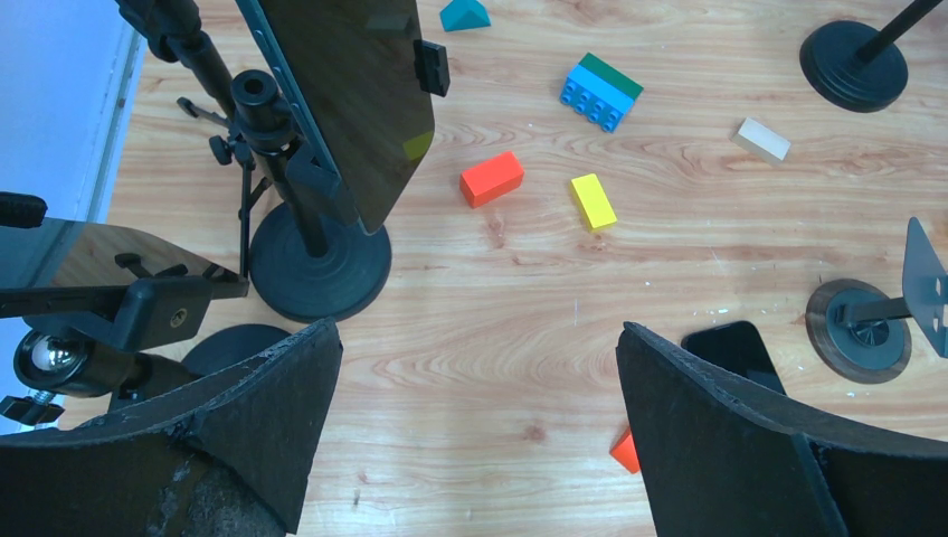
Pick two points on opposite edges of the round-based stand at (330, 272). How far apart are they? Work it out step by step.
Real span ≈ 10.6 cm
Opposite edges: (250, 252), (383, 285)
Apparent span = √((383 − 250)² + (285 − 252)²) = 137 px
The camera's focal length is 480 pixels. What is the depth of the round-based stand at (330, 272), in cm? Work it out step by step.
Depth = focal length × real span ÷ apparent span = 480 × 10.6 ÷ 137 = 37.1 cm
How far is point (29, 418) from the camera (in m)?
0.18
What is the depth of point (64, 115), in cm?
41.3
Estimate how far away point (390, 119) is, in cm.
20.0
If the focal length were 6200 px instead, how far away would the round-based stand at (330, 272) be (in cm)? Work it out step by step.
Depth = focal length × real span ÷ apparent span = 6200 × 10.6 ÷ 137 = 479.7 cm
